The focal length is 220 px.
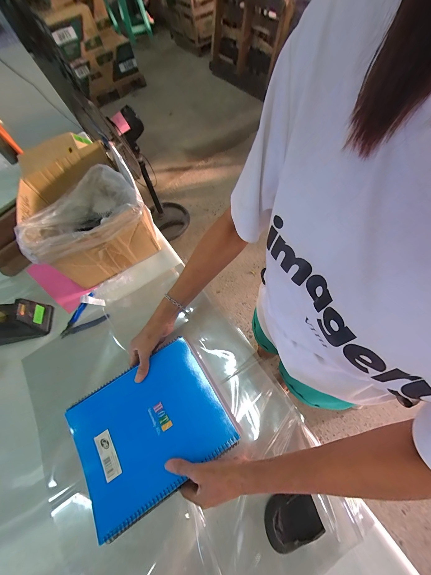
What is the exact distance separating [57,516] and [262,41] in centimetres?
279.6

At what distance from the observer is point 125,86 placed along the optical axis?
2066 mm

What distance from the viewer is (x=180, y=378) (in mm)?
422

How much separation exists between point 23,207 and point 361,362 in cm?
70.3

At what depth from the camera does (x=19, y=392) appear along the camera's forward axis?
49.0 cm

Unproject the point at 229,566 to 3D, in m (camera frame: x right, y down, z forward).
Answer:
(0.022, 0.417, 0.333)

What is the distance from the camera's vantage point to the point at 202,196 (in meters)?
1.714

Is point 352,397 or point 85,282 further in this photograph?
point 85,282

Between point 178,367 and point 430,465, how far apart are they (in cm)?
35.5

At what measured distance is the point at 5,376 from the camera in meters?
0.500

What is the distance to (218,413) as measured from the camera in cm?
38.8

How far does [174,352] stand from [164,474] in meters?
0.189

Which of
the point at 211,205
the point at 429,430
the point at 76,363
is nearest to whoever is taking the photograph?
the point at 429,430

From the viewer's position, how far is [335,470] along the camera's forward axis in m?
0.269

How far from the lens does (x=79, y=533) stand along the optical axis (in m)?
0.387

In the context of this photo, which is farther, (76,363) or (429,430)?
(76,363)

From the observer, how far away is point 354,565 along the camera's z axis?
1.074ft

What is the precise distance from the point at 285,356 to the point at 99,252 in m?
0.455

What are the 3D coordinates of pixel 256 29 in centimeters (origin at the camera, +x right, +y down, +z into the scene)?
(31.4, -196.6, 169.7)

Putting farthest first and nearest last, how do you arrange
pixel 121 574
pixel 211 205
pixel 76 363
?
pixel 211 205 → pixel 76 363 → pixel 121 574

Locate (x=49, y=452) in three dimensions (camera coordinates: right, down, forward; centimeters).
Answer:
(-33.8, 33.6, 45.2)

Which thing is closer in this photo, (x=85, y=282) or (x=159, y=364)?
(x=159, y=364)

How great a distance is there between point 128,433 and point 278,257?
1.273ft
